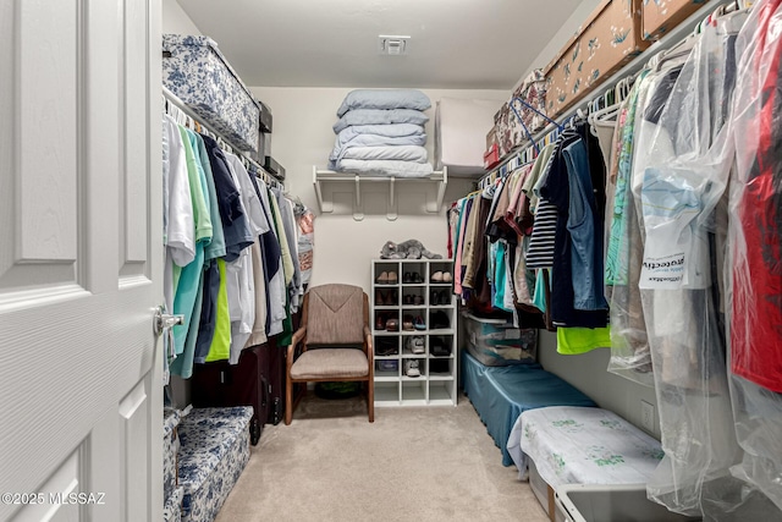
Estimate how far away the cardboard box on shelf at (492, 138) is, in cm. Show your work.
Edges: (495, 126), (487, 150)
Physical size: about 18.4 cm
Size in the image = sqrt((495 - 487)^2 + (150 - 126)^2) = 25 px
Focal length: about 350 px
Distance from the camera = focal length * physical size / size in the image = 350 * 18.4 / 25 = 257.6 cm
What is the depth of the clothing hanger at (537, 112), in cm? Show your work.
Edges: (513, 97), (558, 127)
Physical size: about 28.7 cm
Size in the image = sqrt((558 - 513)^2 + (127 - 97)^2) = 54 px
Distance from the camera = focal length * physical size / size in the image = 350 * 28.7 / 54 = 186.0 cm
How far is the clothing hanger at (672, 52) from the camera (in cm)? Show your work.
Edges: (648, 68), (695, 39)
Physical size: about 13.9 cm
Size in the image = sqrt((695 - 648)^2 + (68 - 39)^2) = 55 px
Distance from the camera = focal length * physical size / size in the image = 350 * 13.9 / 55 = 88.5 cm
